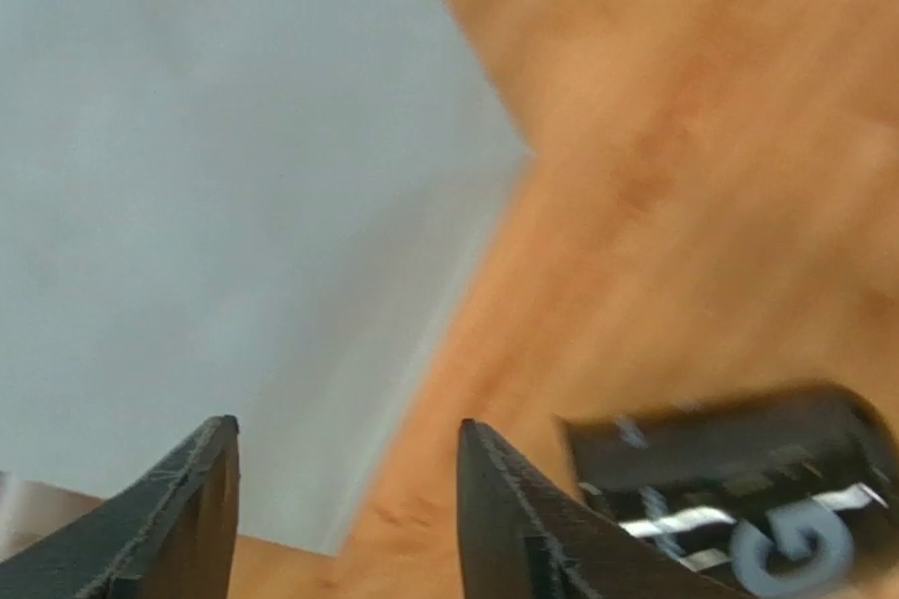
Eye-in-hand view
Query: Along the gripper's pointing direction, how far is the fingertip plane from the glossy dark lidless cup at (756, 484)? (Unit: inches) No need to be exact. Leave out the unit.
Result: 2
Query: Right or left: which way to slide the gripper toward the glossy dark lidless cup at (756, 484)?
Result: right
